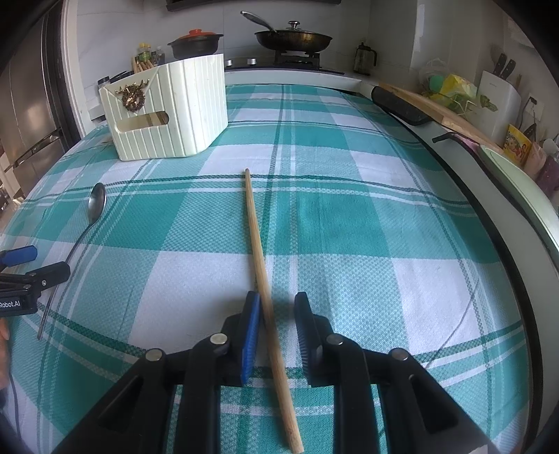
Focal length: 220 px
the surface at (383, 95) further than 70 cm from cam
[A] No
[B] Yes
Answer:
[A]
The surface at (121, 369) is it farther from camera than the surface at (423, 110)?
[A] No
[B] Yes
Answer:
[A]
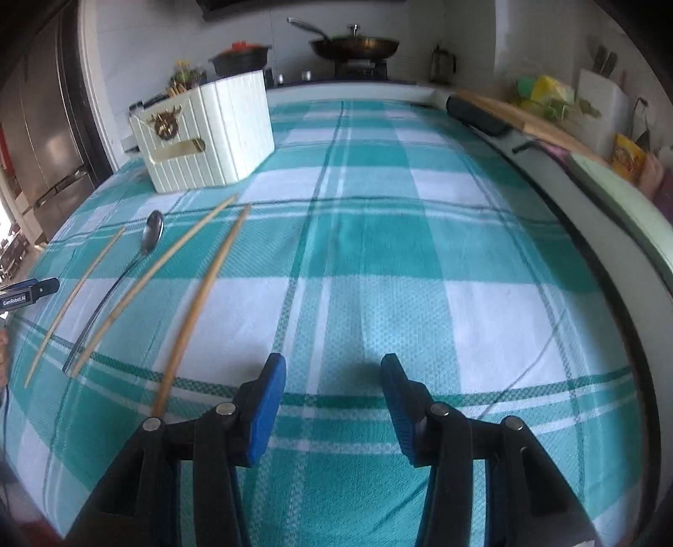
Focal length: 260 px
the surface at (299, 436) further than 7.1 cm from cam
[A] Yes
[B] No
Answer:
[A]
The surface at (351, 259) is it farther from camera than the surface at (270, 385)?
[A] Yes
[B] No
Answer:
[A]
